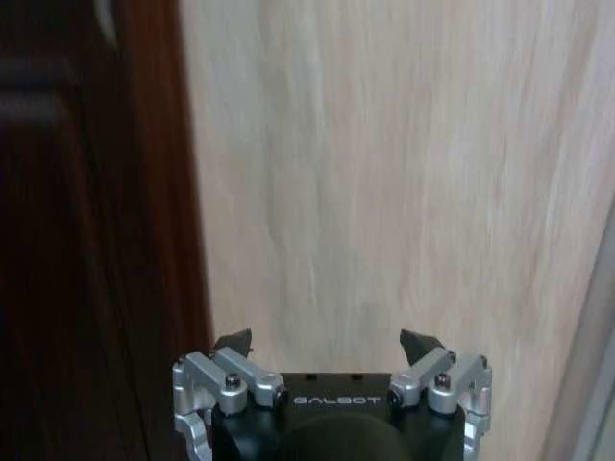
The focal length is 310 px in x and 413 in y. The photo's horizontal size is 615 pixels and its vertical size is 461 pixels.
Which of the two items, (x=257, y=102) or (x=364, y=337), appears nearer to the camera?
(x=257, y=102)

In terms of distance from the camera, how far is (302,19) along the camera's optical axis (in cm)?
31.3

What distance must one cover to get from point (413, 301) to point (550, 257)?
16.0 cm

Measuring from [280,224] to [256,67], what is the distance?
131 mm

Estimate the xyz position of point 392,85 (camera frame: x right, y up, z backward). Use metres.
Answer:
(0.085, 0.115, -0.325)

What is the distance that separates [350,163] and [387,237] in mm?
80

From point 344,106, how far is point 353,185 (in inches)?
2.60

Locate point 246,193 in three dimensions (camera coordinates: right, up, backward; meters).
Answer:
(-0.074, 0.035, -0.365)

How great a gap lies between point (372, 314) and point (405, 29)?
24.6 centimetres

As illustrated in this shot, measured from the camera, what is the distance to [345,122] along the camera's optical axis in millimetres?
337

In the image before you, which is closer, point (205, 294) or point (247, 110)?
point (247, 110)

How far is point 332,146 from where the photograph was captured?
34.5 centimetres

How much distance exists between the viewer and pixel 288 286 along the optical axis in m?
0.393

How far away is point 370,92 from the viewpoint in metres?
0.328

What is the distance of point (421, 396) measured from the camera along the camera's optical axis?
0.450ft

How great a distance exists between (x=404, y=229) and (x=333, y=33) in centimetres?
17.8

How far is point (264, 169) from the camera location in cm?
35.6

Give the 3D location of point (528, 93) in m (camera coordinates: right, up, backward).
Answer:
(0.224, 0.108, -0.319)

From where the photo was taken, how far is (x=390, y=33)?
1.023 ft

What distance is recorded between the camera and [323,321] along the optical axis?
0.405m

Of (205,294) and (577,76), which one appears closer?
(577,76)
